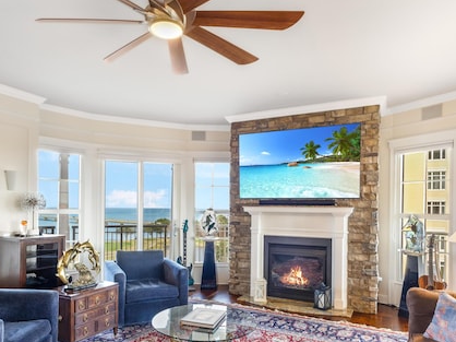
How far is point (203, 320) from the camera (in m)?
2.45
